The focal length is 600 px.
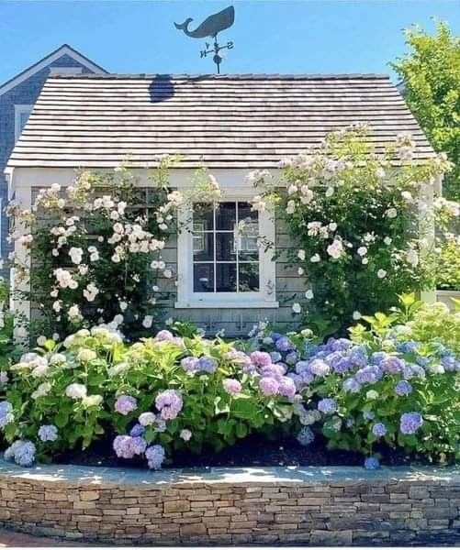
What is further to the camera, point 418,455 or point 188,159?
point 188,159

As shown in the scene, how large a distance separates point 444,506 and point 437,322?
1.73 m

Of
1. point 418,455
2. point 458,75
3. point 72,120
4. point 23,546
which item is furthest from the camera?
point 458,75

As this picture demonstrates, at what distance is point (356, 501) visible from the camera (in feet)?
14.6

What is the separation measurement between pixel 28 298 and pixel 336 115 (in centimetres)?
512

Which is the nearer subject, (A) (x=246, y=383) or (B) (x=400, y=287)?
(A) (x=246, y=383)

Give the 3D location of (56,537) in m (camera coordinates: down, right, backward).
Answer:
(1.95, -1.28, -4.45)

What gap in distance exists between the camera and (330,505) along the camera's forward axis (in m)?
4.45

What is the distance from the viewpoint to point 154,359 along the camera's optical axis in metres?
5.12

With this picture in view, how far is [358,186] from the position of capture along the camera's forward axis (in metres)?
7.25

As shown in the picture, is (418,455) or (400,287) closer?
(418,455)

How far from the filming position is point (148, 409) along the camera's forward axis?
498 cm

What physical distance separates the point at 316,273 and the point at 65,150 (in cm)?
367

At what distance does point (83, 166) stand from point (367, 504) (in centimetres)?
529

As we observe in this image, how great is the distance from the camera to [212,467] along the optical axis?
16.0 feet

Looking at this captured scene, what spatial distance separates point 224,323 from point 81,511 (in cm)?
374

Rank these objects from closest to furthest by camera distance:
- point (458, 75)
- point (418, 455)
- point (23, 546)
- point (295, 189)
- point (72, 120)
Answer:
point (23, 546) < point (418, 455) < point (295, 189) < point (72, 120) < point (458, 75)

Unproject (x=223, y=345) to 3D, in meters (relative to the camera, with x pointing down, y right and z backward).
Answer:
(0.62, -0.06, -5.28)

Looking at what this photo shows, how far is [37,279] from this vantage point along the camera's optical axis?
289 inches

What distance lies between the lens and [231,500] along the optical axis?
4.42m

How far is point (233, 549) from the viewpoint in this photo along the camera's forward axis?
4.20m

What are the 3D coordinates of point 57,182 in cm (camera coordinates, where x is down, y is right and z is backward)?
(-118, -221, -767)

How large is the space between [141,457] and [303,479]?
1341 mm
